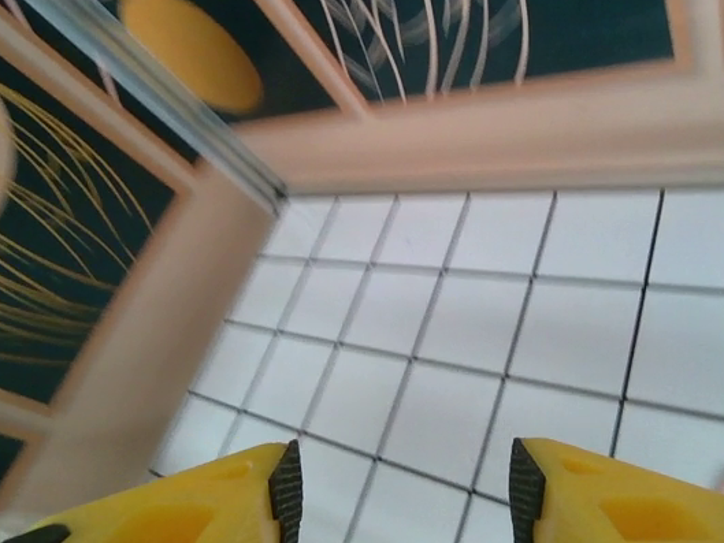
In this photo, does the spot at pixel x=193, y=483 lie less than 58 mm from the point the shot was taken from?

No.

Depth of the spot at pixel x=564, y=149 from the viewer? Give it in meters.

~0.53 m.

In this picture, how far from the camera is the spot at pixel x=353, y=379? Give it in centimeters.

~56 cm.

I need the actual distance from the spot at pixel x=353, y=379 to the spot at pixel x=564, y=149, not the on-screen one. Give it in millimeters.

~316 mm.

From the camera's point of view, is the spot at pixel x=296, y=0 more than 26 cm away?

Yes.

